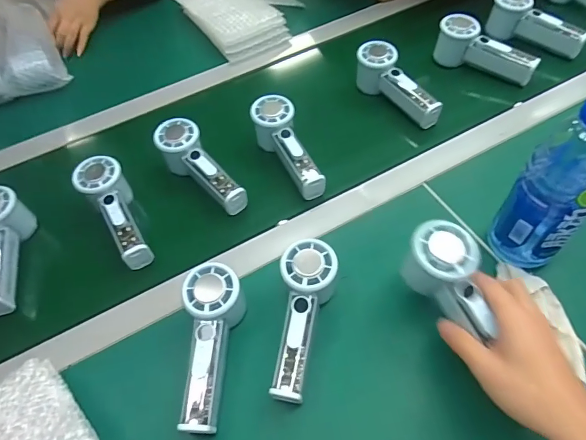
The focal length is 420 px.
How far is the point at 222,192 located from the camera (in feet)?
1.709

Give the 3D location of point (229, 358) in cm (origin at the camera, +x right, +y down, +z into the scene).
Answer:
(-6.6, 14.2, 42.7)

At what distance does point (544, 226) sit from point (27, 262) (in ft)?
1.958

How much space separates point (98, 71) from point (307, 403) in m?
0.703

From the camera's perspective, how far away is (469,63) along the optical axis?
2.149 feet

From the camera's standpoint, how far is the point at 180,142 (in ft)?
1.790

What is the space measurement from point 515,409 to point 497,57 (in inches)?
20.46

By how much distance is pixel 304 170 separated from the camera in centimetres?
52.8

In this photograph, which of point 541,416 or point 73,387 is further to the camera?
point 73,387

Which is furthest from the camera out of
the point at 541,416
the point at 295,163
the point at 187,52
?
the point at 187,52

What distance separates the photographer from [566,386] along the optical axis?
0.303 meters

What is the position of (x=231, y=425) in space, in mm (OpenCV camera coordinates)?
(-60, 199, 405)

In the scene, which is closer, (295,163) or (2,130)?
(295,163)

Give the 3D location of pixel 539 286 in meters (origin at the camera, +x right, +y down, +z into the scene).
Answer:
(0.257, 0.069, 0.435)

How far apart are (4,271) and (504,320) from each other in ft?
1.732

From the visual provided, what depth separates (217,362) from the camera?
40.3cm

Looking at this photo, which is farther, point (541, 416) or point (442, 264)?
point (442, 264)

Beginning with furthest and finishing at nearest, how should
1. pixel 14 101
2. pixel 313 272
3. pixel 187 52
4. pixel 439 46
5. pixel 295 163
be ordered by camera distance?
1. pixel 187 52
2. pixel 14 101
3. pixel 439 46
4. pixel 295 163
5. pixel 313 272

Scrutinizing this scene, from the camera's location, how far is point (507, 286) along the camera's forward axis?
370 mm

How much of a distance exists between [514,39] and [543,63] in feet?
0.207

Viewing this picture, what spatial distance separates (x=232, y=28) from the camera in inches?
27.99

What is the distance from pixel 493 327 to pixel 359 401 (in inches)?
6.57

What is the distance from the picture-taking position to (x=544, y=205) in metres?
0.378
